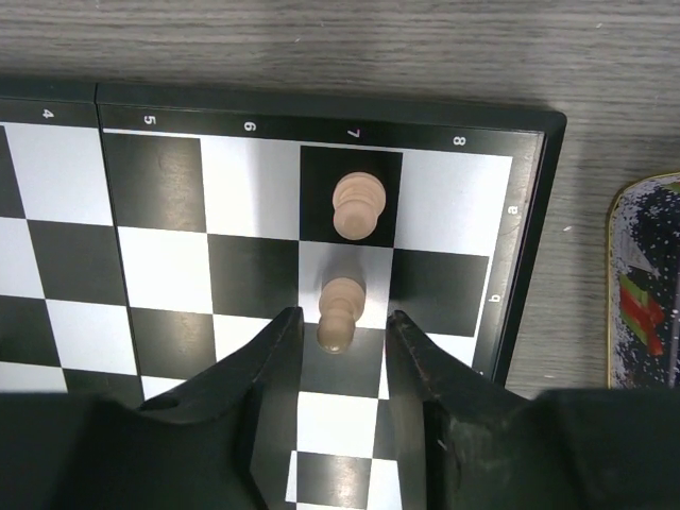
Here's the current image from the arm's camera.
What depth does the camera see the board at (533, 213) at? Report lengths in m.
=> It's roughly 0.143 m from the lens.
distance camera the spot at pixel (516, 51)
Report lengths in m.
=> It's 0.139 m away.
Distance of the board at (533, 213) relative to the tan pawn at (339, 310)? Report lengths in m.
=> approx 0.068 m
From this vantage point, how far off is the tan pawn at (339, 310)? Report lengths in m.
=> 0.144 m from the camera.
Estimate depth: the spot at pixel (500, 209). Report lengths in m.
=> Maybe 0.143 m.
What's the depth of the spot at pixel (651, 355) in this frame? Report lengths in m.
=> Close to 0.140 m.
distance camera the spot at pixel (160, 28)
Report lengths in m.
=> The spot at pixel (160, 28) sits about 0.147 m away.
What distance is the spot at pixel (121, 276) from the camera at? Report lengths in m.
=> 0.166 m from the camera.
